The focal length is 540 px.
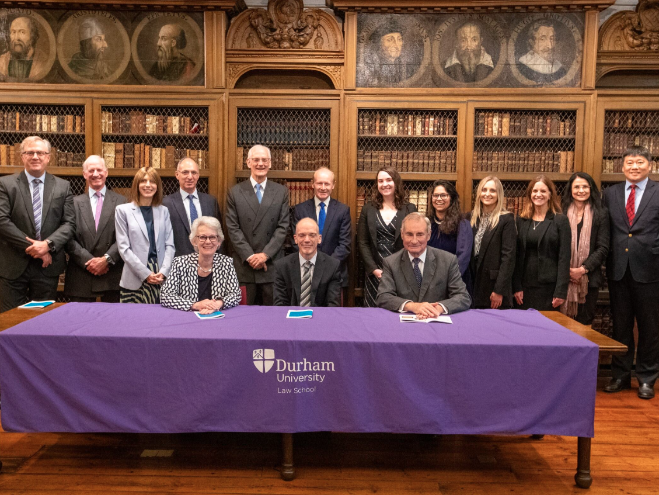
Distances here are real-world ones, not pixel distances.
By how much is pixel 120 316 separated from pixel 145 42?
9.97 feet

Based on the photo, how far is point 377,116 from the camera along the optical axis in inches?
200

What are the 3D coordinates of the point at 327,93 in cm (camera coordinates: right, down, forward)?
(-2, -143, 496)

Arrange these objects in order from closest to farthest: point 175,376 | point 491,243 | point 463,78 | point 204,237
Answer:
point 175,376 < point 204,237 < point 491,243 < point 463,78

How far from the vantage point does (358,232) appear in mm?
4674

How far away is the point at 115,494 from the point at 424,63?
428 cm

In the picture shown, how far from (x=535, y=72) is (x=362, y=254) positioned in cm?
236

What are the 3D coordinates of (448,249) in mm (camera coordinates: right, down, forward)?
(960, 14, 4365)

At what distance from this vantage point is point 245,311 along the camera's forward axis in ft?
10.3

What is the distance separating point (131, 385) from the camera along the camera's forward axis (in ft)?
8.61

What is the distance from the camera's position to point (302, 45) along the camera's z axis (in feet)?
16.4

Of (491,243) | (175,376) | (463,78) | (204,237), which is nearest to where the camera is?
(175,376)

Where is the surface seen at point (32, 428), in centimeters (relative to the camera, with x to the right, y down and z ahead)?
(-149, 91, 263)

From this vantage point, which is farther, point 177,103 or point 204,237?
point 177,103

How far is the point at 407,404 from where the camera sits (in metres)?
2.63

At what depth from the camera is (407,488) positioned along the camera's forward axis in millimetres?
2752

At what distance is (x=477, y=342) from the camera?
8.57 ft

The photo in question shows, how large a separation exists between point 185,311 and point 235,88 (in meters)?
2.79

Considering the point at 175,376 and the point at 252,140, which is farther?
the point at 252,140

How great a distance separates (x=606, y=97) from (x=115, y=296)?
4622 millimetres

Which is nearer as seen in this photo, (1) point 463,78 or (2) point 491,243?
(2) point 491,243

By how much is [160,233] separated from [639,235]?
3792mm

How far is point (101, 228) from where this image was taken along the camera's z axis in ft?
13.6
